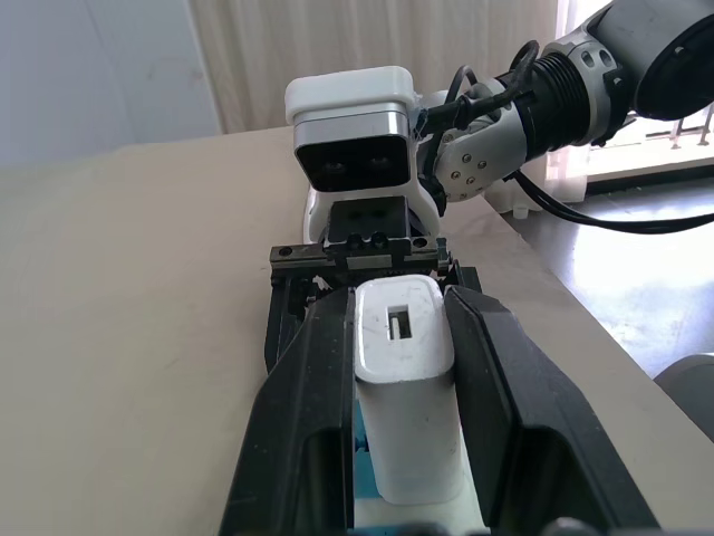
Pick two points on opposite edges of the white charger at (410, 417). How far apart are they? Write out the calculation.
Physical span: about 5.6 cm
Endpoints: (393, 278), (421, 504)
Span in the image = sqrt((421 - 393)^2 + (504 - 278)^2) = 228 px
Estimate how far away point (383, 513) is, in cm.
10.9
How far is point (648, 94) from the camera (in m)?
0.244
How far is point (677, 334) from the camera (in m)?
1.229
